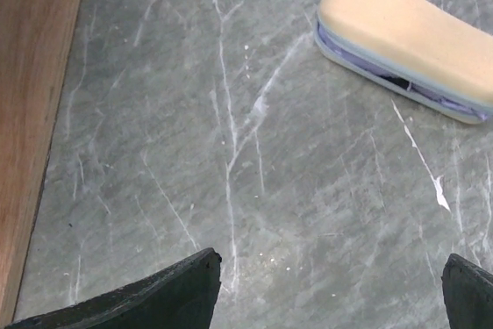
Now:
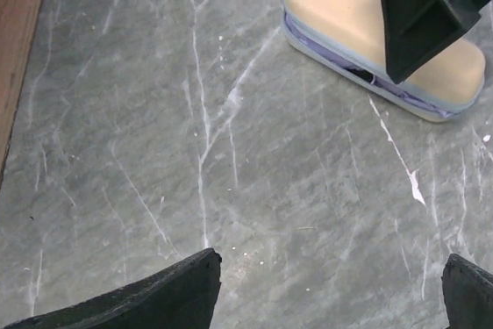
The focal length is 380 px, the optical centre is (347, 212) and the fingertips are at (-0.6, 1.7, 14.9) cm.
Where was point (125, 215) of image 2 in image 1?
[156, 222]
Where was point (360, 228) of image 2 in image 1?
[385, 234]
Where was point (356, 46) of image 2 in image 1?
[392, 54]
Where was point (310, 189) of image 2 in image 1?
[335, 196]
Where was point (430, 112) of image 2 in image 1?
[468, 115]
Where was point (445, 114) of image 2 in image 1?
[483, 117]
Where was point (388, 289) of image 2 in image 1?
[413, 294]
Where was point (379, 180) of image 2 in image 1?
[403, 186]
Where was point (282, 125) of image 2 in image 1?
[307, 132]
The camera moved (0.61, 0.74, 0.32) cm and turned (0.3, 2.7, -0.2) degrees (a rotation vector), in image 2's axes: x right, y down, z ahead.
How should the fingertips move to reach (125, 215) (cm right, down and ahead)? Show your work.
In image 1: (156, 222)
Lens distortion: small
Corrected for the turn = (156, 222) rotated by (-0.3, -2.7, 0.2) degrees = (133, 224)
Parallax in y = 224 - 215 = 9 px, too small to triangulate
Depth by eye ≈ 31.2 cm
Right of the camera ≈ -18.4 cm
Down from the camera ≈ 0.2 cm
Offset = (right, down, depth) - fingertips = (-18.4, 0.2, 31.2) - (-0.6, 1.7, 14.9) = (-17.8, -1.5, 16.3) cm
Would the fingertips close on that exact spot? no
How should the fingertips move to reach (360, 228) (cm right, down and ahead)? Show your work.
In image 1: (385, 234)
Lens distortion: small
Corrected for the turn = (385, 234) rotated by (-0.3, -2.7, 0.2) degrees = (367, 236)
Parallax in y = 236 - 228 = 8 px, too small to triangulate
Depth by eye ≈ 32.9 cm
Right of the camera = (x - centre x) * depth / focal length = (360 - 347) * 32.9 / 380 = 1.1 cm
Down from the camera = (y - centre y) * depth / focal length = (228 - 212) * 32.9 / 380 = 1.4 cm
Offset = (right, down, depth) - fingertips = (1.1, 1.4, 32.9) - (-0.6, 1.7, 14.9) = (1.7, -0.3, 18.0) cm
Would the fingertips close on that exact spot? no
